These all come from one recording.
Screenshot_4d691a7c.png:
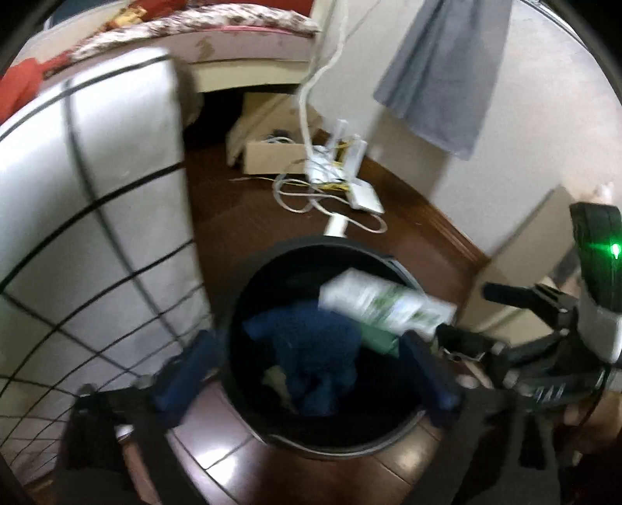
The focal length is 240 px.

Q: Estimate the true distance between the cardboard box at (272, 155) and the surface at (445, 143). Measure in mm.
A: 486 mm
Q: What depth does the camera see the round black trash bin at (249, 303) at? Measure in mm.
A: 258 mm
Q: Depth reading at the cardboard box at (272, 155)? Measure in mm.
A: 664 mm
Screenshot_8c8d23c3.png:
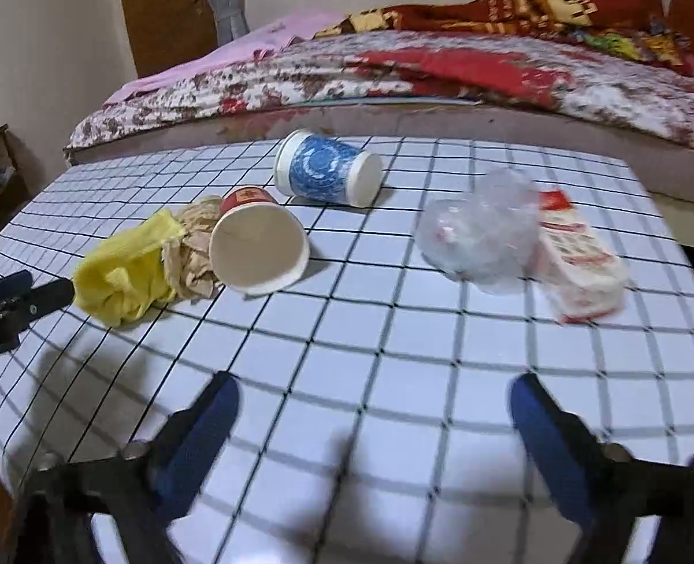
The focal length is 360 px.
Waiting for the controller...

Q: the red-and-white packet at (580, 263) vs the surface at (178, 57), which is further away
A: The surface at (178, 57)
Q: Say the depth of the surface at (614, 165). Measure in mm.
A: 333 mm
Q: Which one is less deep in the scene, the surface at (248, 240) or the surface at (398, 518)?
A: The surface at (398, 518)
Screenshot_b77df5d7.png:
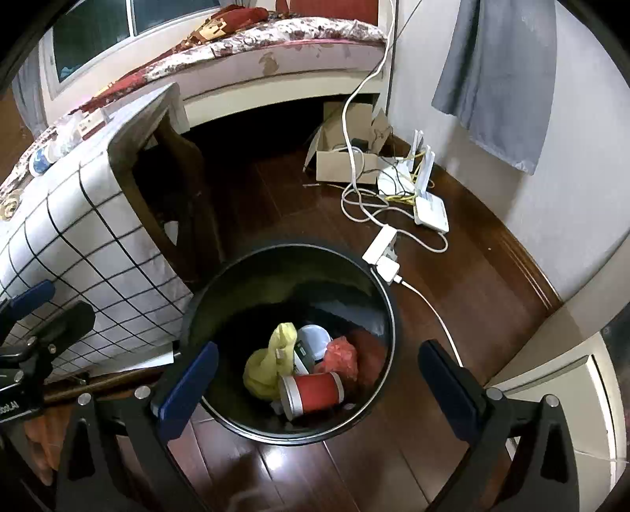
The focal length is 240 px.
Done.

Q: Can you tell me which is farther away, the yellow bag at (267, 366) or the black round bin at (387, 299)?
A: The yellow bag
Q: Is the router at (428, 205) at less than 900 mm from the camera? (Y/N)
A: Y
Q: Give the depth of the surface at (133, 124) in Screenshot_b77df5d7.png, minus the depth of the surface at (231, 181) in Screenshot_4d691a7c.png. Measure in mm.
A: -534 mm
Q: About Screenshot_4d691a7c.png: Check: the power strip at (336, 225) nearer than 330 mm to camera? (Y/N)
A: N
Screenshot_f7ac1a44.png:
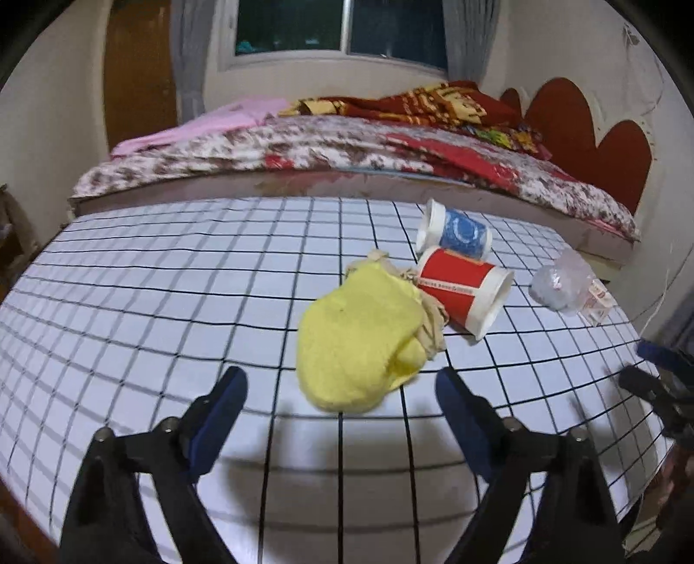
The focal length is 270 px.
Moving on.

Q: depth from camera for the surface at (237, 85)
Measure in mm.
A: 1310 mm
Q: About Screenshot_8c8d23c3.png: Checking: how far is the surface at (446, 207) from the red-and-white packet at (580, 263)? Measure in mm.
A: 97 mm
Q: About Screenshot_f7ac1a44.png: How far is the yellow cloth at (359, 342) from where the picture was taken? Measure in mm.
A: 133 mm
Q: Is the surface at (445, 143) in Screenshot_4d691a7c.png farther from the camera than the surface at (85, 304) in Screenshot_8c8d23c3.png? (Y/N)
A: Y
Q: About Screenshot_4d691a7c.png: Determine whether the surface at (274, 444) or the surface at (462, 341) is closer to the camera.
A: The surface at (462, 341)
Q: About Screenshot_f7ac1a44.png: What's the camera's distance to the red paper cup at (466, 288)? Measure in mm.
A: 195 mm
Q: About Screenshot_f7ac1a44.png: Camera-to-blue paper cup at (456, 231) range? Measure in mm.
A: 272 mm
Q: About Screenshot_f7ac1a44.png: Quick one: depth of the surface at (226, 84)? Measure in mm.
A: 1290 mm
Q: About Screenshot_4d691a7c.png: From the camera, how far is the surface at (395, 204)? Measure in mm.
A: 783 mm
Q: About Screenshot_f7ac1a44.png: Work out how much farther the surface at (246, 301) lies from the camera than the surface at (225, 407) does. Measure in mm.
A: 152 mm
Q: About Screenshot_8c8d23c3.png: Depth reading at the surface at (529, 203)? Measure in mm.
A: 199 mm
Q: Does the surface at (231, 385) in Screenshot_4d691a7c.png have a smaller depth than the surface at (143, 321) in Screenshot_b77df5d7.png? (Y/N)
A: Y
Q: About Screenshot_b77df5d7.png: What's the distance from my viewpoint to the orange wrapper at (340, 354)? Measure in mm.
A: 381 mm
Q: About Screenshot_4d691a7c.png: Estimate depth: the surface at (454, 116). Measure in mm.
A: 372 mm
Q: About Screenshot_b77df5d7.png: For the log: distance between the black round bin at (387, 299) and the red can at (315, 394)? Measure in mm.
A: 160 mm
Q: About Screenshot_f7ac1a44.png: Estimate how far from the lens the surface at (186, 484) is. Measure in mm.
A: 46 mm
